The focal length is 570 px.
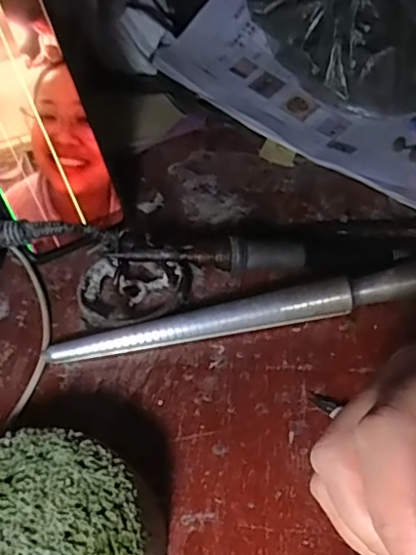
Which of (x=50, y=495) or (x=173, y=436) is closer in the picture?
(x=50, y=495)

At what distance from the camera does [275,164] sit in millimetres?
472

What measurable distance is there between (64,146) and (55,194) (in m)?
0.03

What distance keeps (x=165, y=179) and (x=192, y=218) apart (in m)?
0.05

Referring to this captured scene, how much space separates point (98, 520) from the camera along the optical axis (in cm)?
23.8

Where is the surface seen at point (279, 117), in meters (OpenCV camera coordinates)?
(0.061, -0.126, 0.498)

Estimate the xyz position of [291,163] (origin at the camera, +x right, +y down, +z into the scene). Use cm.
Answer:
(6.8, -8.7, 47.3)

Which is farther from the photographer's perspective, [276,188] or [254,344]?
[276,188]

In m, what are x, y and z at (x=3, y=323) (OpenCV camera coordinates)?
(-0.129, 0.032, 0.385)

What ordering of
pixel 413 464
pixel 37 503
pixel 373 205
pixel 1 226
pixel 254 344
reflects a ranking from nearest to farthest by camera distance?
pixel 413 464 → pixel 37 503 → pixel 254 344 → pixel 1 226 → pixel 373 205

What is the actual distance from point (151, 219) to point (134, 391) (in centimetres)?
15.2

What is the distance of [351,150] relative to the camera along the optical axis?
0.47 metres

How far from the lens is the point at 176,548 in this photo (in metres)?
0.27

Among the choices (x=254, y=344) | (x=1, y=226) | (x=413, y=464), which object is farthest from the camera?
(x=1, y=226)

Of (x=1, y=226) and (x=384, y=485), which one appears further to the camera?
(x=1, y=226)

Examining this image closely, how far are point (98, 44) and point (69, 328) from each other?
0.853ft

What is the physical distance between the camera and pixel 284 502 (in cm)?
27.6

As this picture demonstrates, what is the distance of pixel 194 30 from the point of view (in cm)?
54.3

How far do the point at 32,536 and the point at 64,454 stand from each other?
0.04m

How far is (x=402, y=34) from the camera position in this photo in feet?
1.44

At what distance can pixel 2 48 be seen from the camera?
369 millimetres

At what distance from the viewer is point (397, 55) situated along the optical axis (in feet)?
1.46
